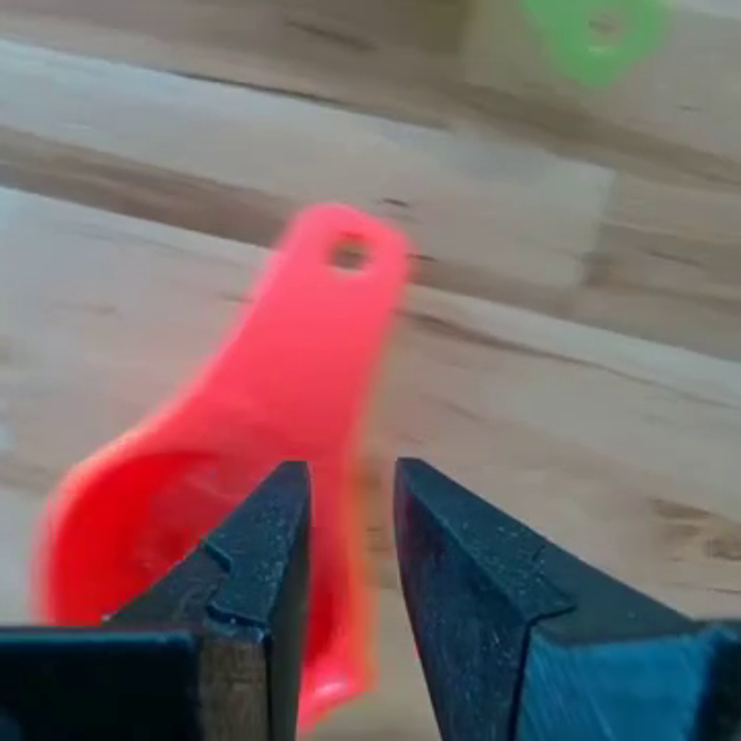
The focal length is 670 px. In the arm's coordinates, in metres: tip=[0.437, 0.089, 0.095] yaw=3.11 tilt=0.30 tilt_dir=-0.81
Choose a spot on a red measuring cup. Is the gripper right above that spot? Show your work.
Red measuring cup: pixel (270, 408)
Where the gripper would land: (399, 386)
Gap right in the picture ~ -0.026 m
Gap up in the picture ~ 0.003 m
Picture right, in the arm's axes = (cos(yaw), sin(yaw)) = (cos(3.11), sin(3.11)) = (-1.000, 0.032)
Picture up, in the arm's axes = (-sin(yaw), cos(yaw)) = (-0.032, -1.000)
Move = gap right * picture right + gap up * picture up = -0.026 * (-1.000, 0.032) + 0.003 * (-0.032, -1.000) = (0.026, -0.004) m
New position = tip + move = (0.437, 0.089) + (0.026, -0.004) = (0.463, 0.085) m
Distance to move = sqrt(0.026**2 + (-0.004)**2) = 0.026 m
Lined up (within 0.02 m)? 0.026 >= 0.02, so no
